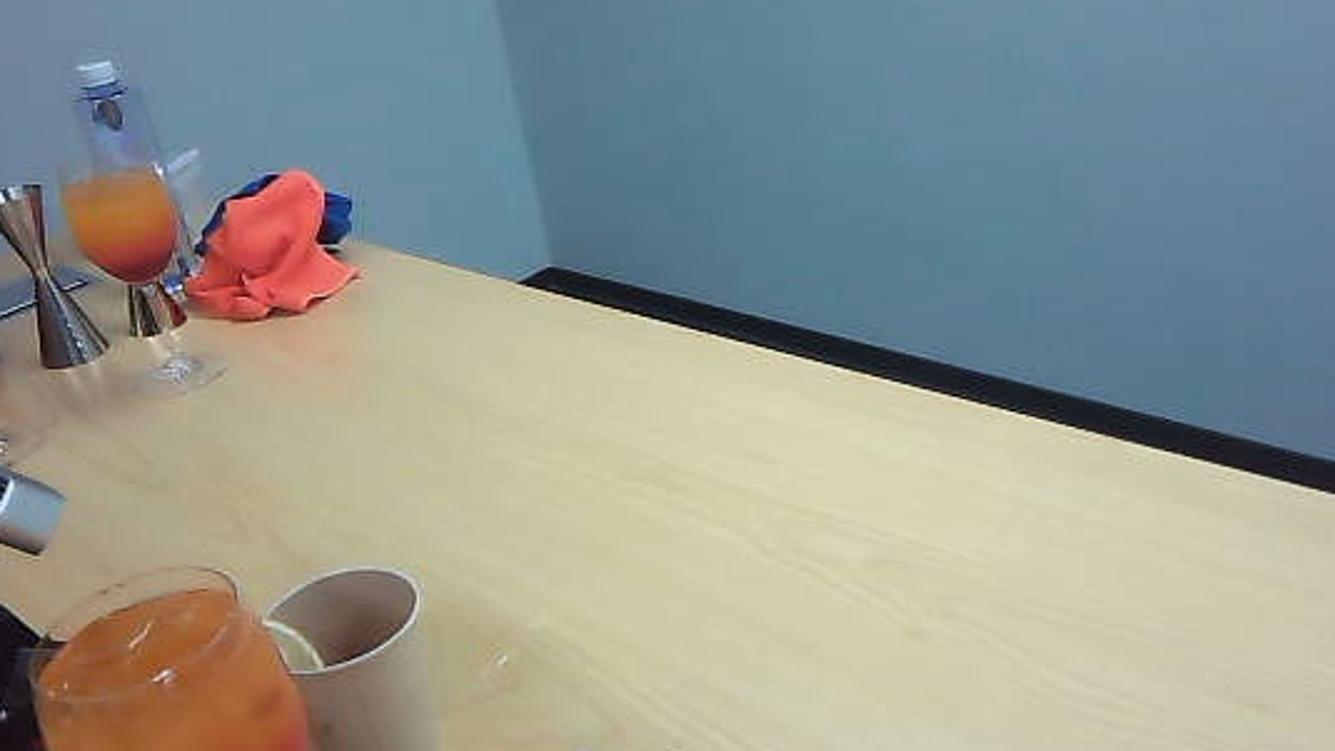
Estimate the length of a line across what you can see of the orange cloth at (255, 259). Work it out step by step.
True size ~ 14.2 cm
Endpoints: (188, 293), (318, 228)
Apparent size = sqrt((318 - 188)**2 + (293 - 228)**2) = 145 px
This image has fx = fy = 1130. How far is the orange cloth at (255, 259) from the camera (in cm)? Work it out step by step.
Distance = focal length * true size / apparent size = 1130 * 14.2 / 145 = 110.7 cm
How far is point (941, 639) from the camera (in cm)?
60.9
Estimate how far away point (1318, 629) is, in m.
0.585
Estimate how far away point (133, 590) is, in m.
0.398
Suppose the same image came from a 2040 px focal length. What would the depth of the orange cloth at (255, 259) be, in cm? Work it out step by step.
Distance = focal length * true size / apparent size = 2040 * 14.2 / 145 = 199.8 cm
